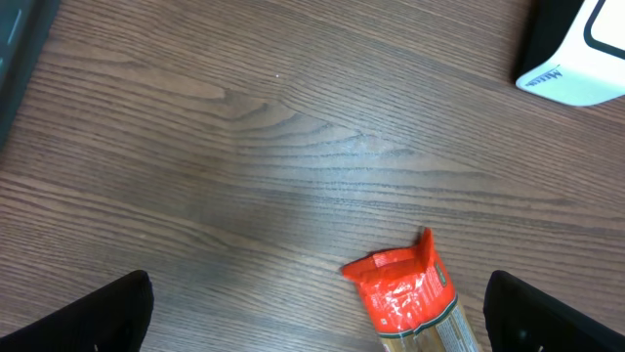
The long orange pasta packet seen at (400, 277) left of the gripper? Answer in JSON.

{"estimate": false}

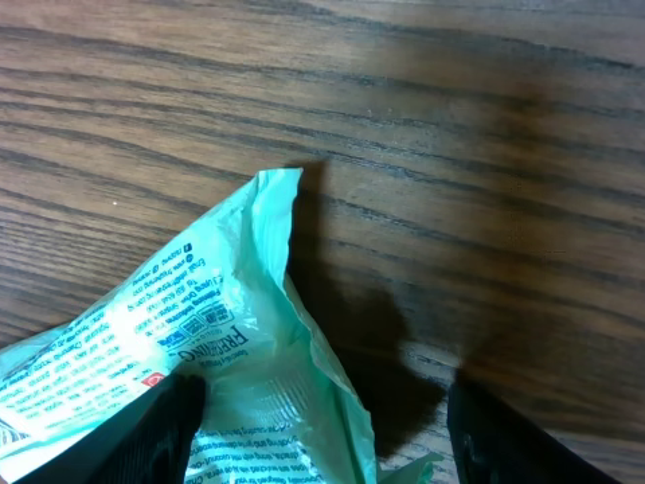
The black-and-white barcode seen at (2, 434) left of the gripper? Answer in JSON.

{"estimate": true}

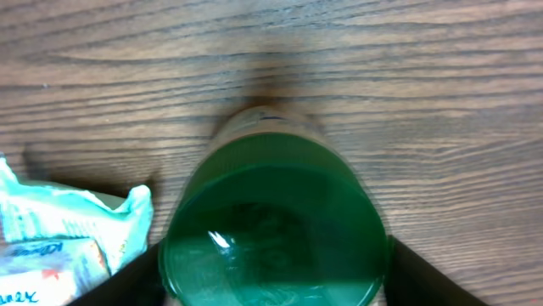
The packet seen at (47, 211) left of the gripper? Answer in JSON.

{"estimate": true}

